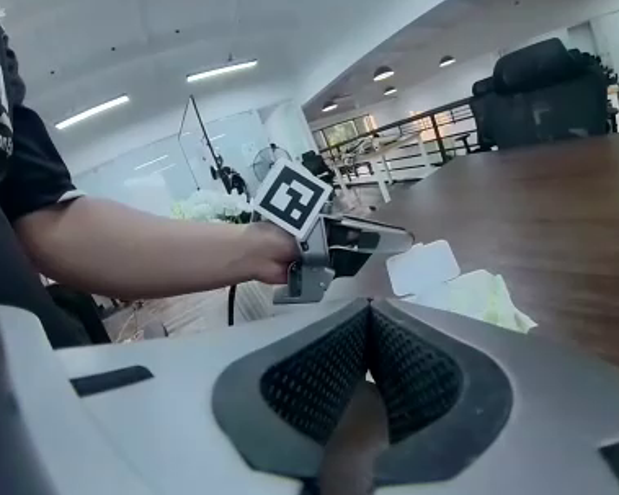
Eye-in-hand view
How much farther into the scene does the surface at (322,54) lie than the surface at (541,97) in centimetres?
Approximately 303.3 centimetres
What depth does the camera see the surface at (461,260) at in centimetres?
Approximately 39.6 centimetres
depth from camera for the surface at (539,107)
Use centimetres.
Approximately 55.7 centimetres
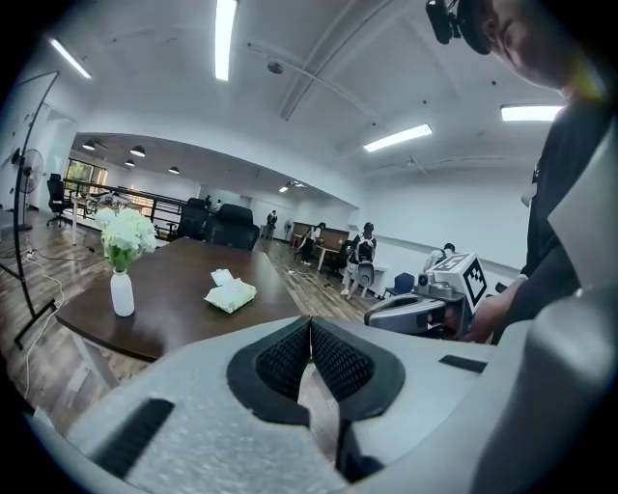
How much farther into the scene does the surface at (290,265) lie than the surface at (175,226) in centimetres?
Approximately 194.8 centimetres
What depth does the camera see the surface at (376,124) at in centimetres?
Approximately 221.9 centimetres
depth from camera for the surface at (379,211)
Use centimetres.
Approximately 352.5 centimetres
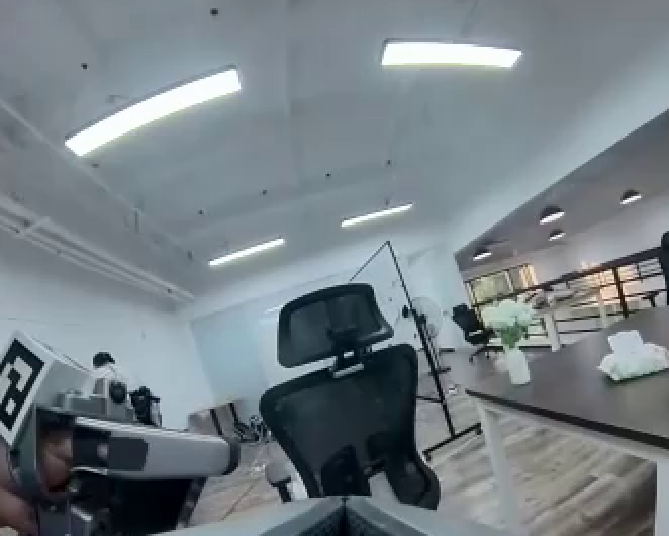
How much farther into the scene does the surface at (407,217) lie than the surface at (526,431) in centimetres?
Approximately 410.9 centimetres
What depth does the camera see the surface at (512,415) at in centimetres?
Approximately 77.1 centimetres
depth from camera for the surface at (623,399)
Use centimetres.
Approximately 47.9 centimetres
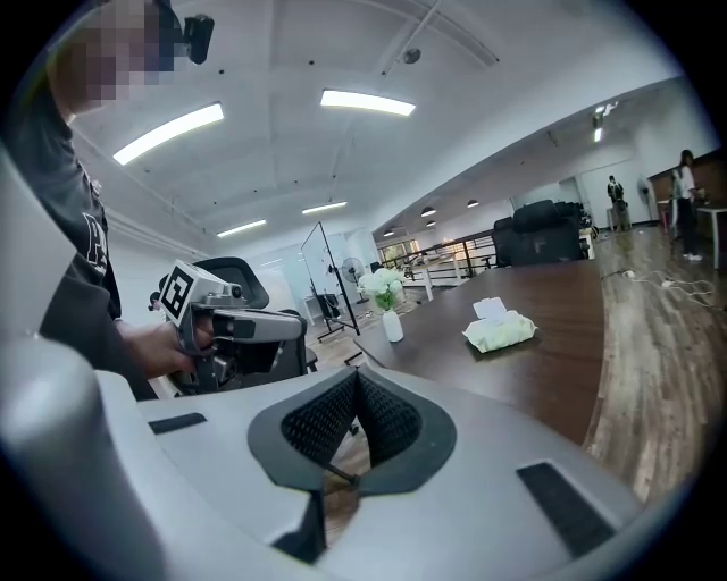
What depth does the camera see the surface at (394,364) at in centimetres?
Approximately 49.9 centimetres
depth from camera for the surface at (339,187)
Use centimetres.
Approximately 480.1 centimetres
